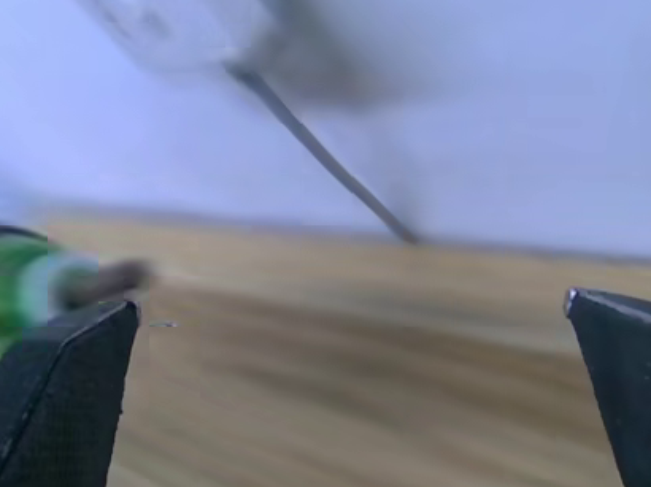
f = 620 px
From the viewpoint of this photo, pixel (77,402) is 0.075 meters away.
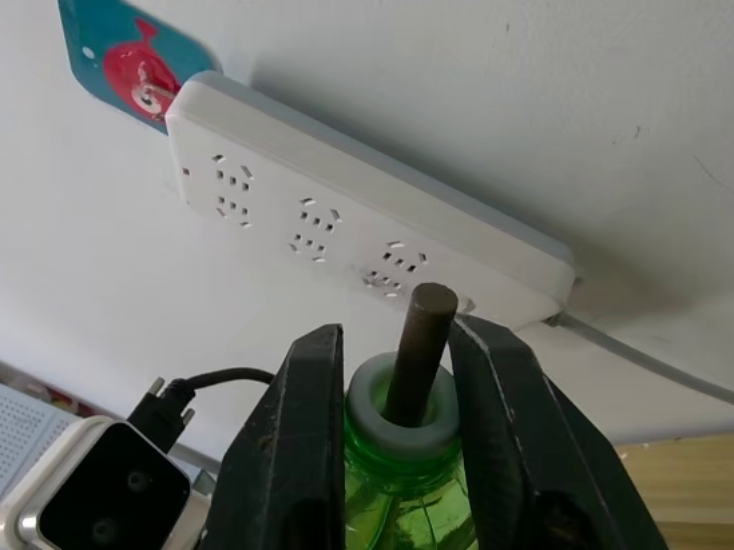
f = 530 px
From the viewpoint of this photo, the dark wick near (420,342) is 0.081 meters away.
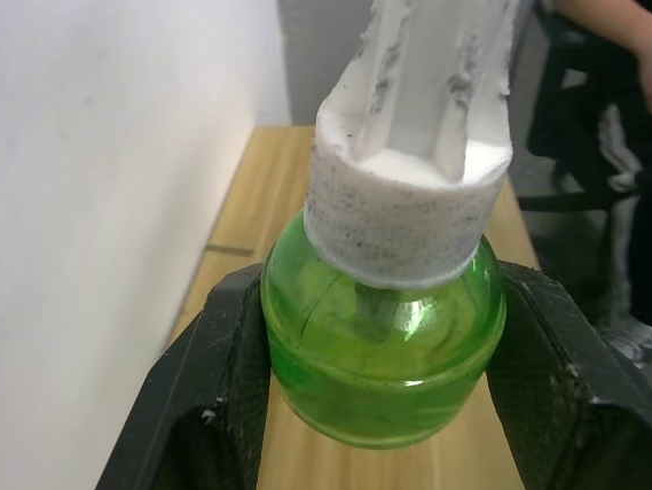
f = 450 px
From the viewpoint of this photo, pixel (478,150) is 0.056 meters away.
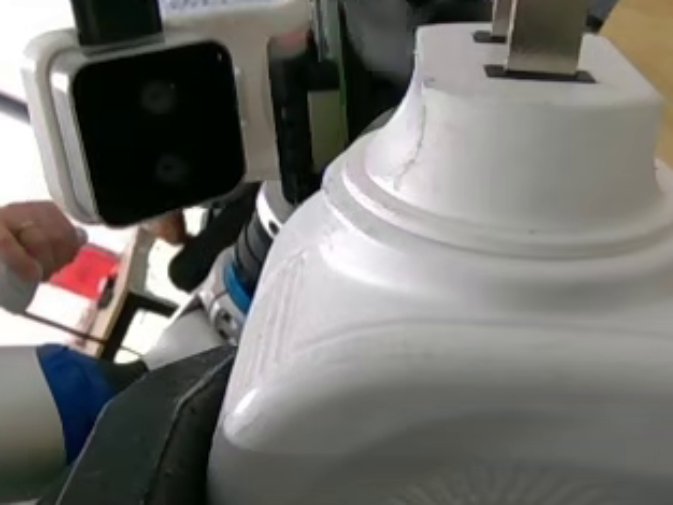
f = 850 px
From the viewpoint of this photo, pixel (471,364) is 0.068 meters away.
